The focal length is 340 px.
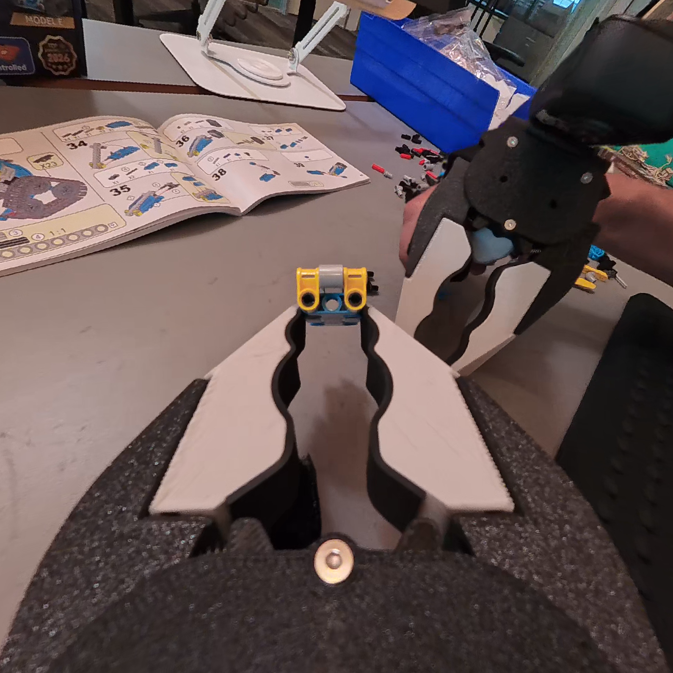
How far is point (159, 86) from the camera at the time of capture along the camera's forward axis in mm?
374

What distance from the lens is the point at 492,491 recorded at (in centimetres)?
6.5

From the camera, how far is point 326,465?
17.9 cm

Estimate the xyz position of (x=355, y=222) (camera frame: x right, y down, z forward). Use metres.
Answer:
(0.019, -0.111, 0.334)

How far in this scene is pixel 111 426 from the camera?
158mm

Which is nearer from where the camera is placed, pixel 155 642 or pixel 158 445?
pixel 155 642

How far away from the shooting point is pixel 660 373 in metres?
0.309

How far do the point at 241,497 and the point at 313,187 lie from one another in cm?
32.4

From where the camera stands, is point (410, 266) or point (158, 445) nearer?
point (158, 445)

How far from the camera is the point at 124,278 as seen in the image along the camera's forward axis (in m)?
0.209

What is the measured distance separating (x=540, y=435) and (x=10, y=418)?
0.303 metres

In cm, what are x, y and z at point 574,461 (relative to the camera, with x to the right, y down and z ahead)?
(15.3, 8.1, 21.8)

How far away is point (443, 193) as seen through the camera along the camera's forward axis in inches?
7.88

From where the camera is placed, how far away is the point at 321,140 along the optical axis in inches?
16.78

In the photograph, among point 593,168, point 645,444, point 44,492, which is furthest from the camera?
point 645,444

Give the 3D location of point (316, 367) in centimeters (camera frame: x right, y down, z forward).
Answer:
(-1.2, 2.0, 21.5)

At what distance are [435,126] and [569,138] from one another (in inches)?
16.83

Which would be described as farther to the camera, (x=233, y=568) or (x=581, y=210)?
(x=581, y=210)

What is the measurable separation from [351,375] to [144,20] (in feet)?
9.944

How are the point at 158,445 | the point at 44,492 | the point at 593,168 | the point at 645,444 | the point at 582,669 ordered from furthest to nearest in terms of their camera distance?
the point at 645,444 > the point at 593,168 > the point at 44,492 > the point at 158,445 > the point at 582,669

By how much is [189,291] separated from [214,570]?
0.644 ft

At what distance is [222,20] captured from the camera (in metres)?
2.440

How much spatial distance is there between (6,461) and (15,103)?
0.302 metres
